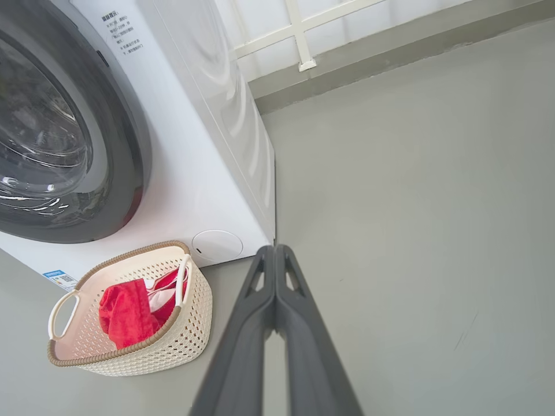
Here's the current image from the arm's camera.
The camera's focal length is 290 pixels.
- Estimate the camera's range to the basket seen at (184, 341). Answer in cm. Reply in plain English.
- From the lens, the basket seen at (184, 341) is about 44.9 cm away.
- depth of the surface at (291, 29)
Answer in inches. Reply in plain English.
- The distance between the lens and the surface at (291, 29) is 37.8 in.
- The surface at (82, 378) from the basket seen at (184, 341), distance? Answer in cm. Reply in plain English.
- The vector from the surface at (82, 378) to the basket seen at (184, 341) has a length of 29.9 cm.
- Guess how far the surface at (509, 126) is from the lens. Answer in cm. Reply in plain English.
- Seen from the camera, the surface at (509, 126) lies at a depth of 61.9 cm.
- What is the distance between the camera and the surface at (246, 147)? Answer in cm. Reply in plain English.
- Looking through the camera, the surface at (246, 147) is about 56.8 cm away.
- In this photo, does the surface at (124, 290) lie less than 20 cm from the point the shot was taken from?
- no
